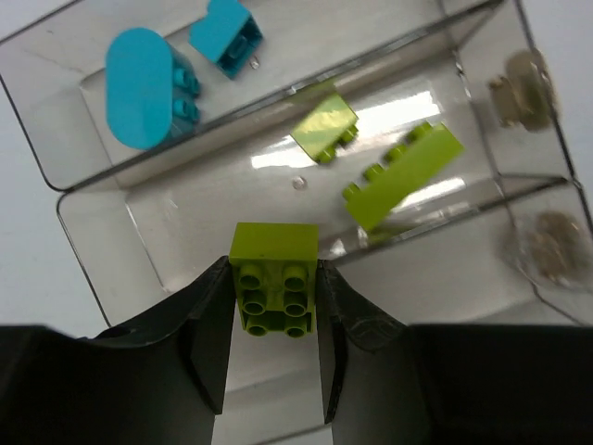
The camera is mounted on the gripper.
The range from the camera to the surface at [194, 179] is 23.3 cm.
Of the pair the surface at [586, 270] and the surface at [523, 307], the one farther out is the surface at [523, 307].
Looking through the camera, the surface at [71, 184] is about 19.5 cm away.
